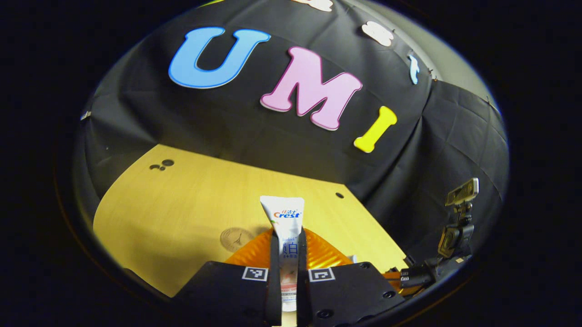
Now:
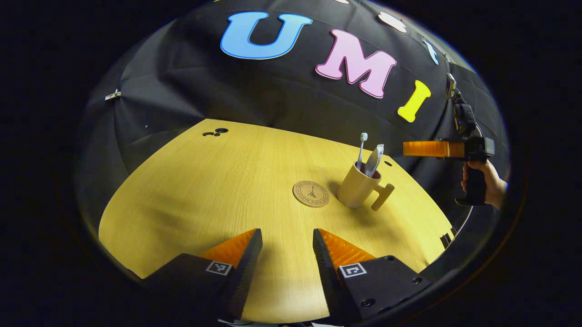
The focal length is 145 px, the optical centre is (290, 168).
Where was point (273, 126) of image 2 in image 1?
[220, 157]
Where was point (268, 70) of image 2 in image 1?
[213, 100]
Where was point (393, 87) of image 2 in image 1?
[352, 116]
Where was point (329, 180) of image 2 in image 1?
[261, 225]
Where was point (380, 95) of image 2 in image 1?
[334, 127]
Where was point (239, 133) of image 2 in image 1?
[183, 167]
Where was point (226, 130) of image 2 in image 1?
[172, 162]
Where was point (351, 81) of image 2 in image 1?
[300, 112]
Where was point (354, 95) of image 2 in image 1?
[304, 128]
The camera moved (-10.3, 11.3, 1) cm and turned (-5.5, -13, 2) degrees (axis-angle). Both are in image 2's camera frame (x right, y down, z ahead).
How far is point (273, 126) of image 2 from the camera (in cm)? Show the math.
In image 1: (220, 157)
Lens distortion: too large to triangulate
Estimated depth ~ 65.8 cm
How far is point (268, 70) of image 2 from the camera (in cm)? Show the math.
In image 1: (213, 100)
Lens distortion: too large to triangulate
Estimated depth ~ 43.1 cm
